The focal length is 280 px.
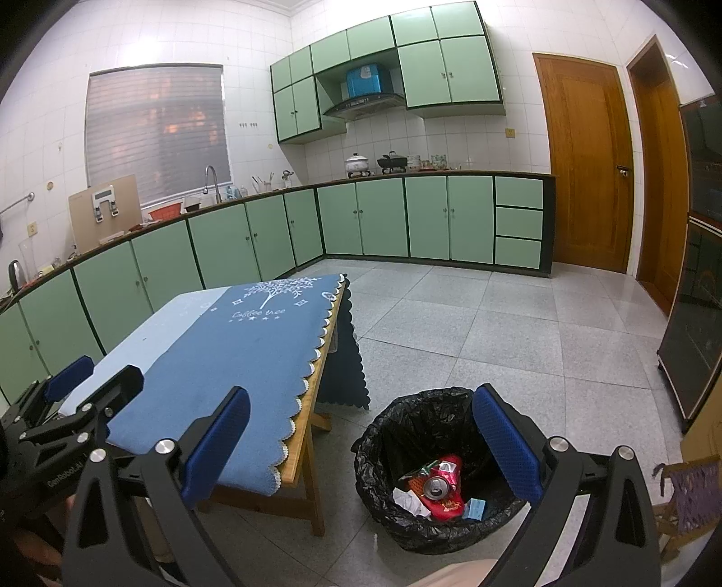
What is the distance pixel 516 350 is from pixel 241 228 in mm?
1983

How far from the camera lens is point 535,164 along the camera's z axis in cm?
184.7

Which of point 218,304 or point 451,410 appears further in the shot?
point 218,304

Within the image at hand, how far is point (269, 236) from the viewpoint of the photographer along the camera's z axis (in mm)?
2164

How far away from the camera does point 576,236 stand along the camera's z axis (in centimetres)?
190.2

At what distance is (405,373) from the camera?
1112mm

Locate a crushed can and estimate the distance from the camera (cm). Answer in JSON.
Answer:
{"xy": [438, 486], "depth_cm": 46.4}

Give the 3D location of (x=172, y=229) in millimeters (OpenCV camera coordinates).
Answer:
(-1231, -514, 1445)

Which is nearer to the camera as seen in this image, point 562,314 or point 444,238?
point 562,314

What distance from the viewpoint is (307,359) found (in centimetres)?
40.4

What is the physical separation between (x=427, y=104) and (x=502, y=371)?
6.647ft

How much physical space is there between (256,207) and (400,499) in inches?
84.69

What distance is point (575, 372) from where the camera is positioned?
902mm

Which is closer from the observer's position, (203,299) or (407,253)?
(203,299)

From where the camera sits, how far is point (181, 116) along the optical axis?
5.301 ft

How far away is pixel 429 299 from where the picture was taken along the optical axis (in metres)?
1.706

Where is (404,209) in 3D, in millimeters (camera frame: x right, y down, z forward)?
(360, -819, 2190)

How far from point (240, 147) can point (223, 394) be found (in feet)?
9.109
